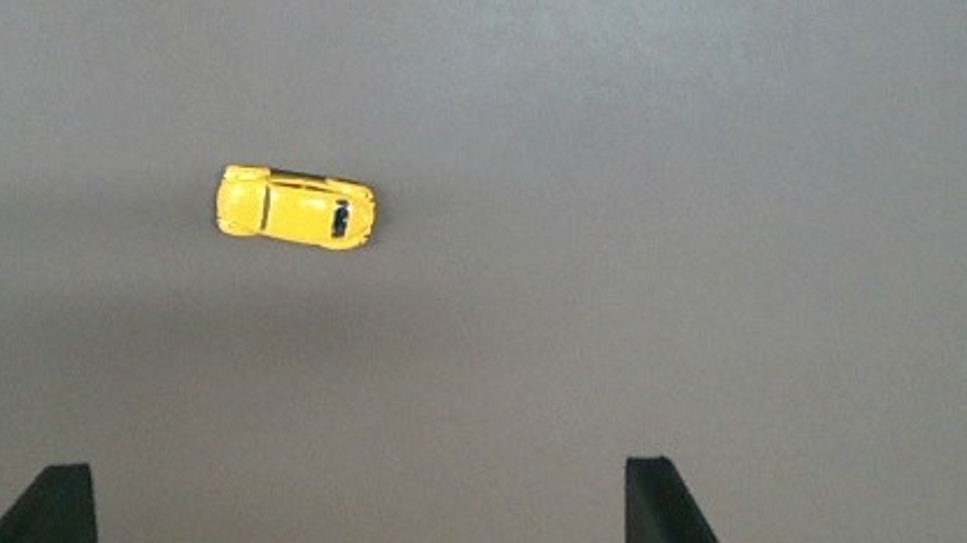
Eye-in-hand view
Prompt: From the wrist camera view, is the yellow beetle car on the gripper's left side? (yes/no)
Response: yes

Prompt: What advance is still needed to bring the fingertips level with the yellow beetle car, in centimeters? Number only.
Response: 41.5

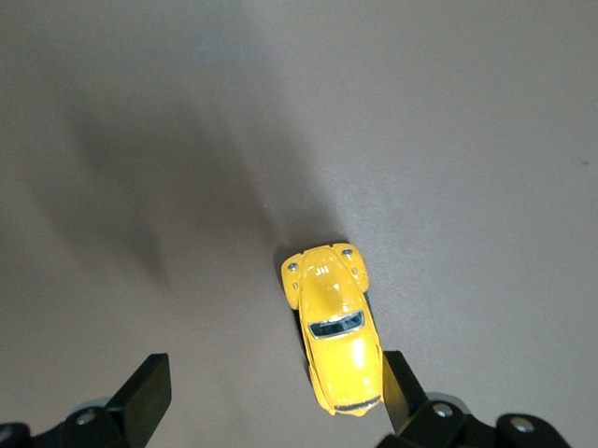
Prompt: From the wrist camera view, is the yellow beetle car seen at 336,336 on the gripper's left side? (yes/no)
Response: no

Prompt: What advance is still needed to bring the fingertips level with the yellow beetle car seen at 336,336, in centimeters? Number only.
Response: 1.5

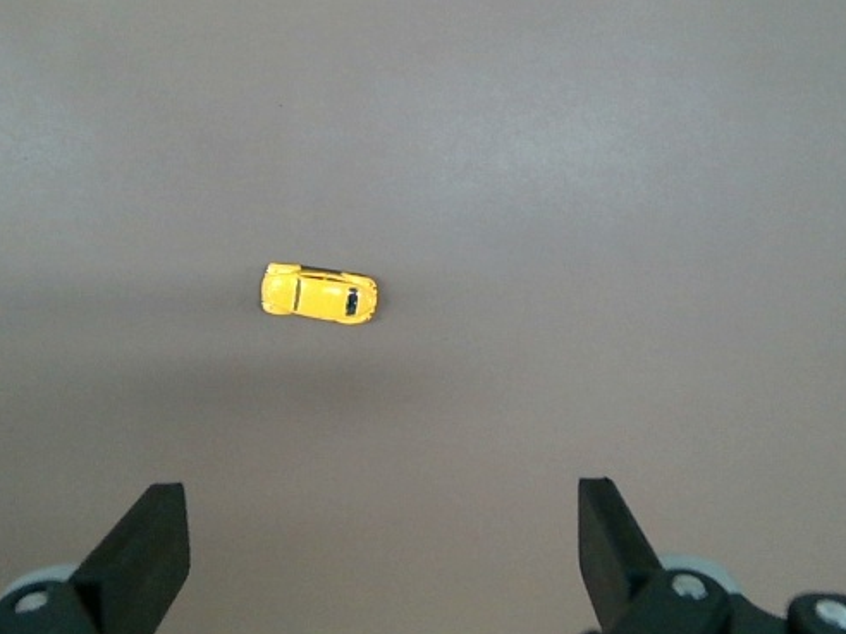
Prompt: From the wrist camera view, is the small yellow car on the gripper's left side? (yes/no)
Response: yes

Prompt: What advance is still needed to bring the fingertips level with the small yellow car, in centimeters? Number only.
Response: 42.1

